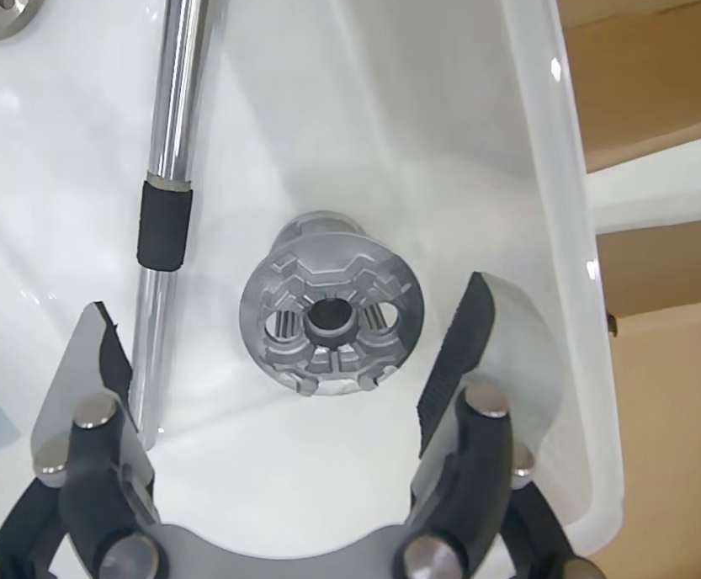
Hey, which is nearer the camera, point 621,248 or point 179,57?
point 179,57
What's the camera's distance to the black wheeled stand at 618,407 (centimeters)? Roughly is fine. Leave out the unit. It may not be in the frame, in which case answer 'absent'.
absent
